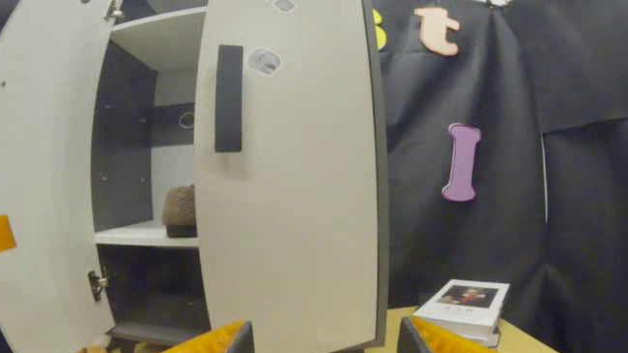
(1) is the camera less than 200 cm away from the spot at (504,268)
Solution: yes
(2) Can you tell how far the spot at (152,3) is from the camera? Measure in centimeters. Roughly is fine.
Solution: approx. 58 cm
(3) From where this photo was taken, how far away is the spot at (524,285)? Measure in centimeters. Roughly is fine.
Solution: approx. 92 cm
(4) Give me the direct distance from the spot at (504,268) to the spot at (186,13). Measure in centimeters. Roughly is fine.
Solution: approx. 126 cm
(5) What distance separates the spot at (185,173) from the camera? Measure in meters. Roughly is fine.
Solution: approx. 0.71 m
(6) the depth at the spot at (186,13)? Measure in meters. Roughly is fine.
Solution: approx. 0.46 m
